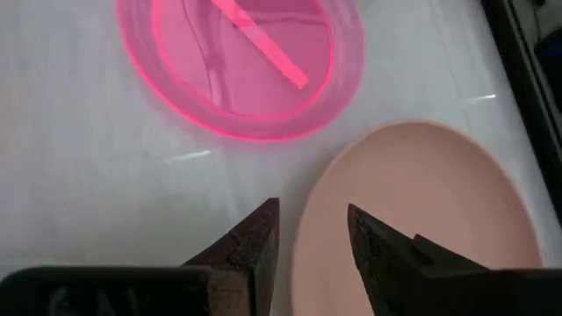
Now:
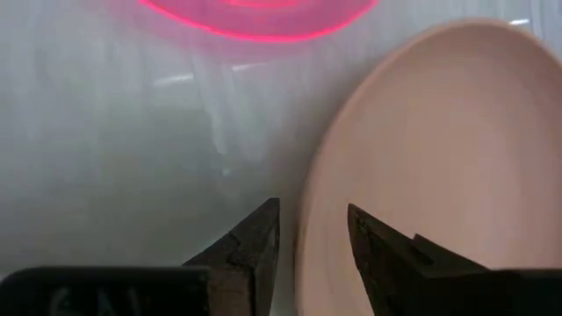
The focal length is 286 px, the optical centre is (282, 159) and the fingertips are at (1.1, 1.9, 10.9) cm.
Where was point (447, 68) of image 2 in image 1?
[396, 149]
